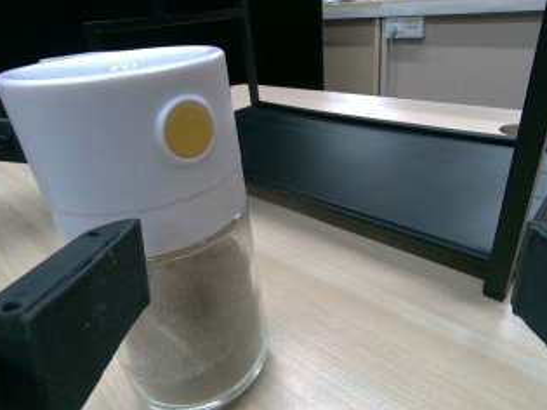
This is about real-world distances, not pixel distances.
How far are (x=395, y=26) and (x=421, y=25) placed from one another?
10.0 cm

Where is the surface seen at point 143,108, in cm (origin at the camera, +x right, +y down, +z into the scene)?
(-2.9, -2.2, 8.7)

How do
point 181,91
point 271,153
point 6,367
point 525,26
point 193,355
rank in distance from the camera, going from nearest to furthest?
1. point 6,367
2. point 181,91
3. point 193,355
4. point 271,153
5. point 525,26

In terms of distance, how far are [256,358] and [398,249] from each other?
11.6 cm

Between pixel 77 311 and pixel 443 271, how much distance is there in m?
0.187

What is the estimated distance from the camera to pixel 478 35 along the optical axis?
133.3 centimetres

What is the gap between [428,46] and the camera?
4.751 ft

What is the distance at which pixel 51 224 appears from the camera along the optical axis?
0.296m

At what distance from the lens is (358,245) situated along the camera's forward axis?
0.230 meters

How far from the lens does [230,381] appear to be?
5.47 inches

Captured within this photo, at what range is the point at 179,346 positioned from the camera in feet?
0.402

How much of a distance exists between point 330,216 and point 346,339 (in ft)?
0.362

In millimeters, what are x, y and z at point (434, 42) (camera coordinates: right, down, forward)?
(627, -629, 1425)

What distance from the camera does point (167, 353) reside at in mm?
123

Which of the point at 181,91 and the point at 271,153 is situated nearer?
the point at 181,91

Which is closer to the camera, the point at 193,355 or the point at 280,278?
the point at 193,355

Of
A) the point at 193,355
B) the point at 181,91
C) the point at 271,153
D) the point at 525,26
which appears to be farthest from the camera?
the point at 525,26

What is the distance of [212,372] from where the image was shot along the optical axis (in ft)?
0.435

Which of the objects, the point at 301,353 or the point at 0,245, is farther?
the point at 0,245

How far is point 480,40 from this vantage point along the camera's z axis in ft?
4.385

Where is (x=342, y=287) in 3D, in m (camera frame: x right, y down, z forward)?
(0.037, 0.044, 0.199)
